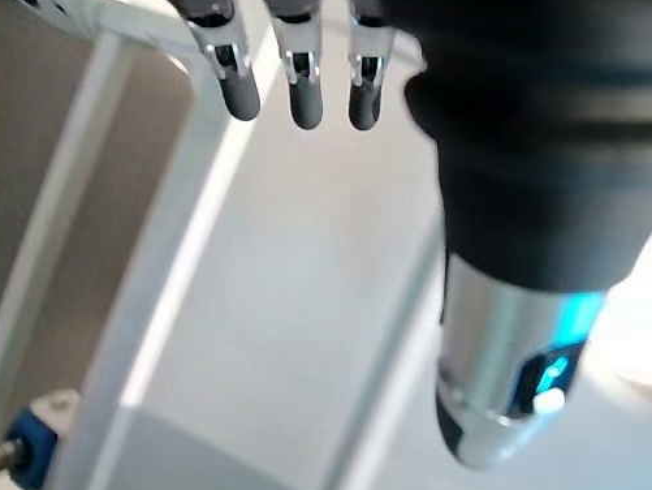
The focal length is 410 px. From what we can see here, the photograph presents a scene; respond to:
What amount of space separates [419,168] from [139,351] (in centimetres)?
17.4

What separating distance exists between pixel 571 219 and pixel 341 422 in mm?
166

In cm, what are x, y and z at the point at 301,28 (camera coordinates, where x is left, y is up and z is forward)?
(0.8, 7.3, 14.1)

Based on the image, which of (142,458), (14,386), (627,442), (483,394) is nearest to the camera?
(483,394)

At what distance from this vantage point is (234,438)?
8.11 inches

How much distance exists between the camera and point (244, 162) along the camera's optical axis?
0.689 feet

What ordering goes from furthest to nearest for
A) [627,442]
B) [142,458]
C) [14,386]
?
[14,386]
[142,458]
[627,442]

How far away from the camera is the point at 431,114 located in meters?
0.062

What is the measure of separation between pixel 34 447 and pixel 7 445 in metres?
0.027

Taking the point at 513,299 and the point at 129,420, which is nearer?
the point at 513,299

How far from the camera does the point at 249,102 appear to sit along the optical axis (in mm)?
163

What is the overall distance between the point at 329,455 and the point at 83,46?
0.511m

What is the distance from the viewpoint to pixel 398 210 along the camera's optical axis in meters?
0.188

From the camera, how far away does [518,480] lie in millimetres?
178

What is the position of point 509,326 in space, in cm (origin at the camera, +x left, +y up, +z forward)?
(-3.1, -1.4, 6.6)

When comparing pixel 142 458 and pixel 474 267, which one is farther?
pixel 142 458

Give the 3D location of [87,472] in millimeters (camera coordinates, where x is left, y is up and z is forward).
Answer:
(132, -127, 230)

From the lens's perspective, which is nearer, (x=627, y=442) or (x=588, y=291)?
(x=588, y=291)

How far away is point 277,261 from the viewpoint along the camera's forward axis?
0.205 m

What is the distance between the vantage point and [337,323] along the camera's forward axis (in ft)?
0.642

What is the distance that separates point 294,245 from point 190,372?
87 mm

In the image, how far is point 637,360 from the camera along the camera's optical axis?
19.3cm

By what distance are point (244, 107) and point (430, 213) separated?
0.091m
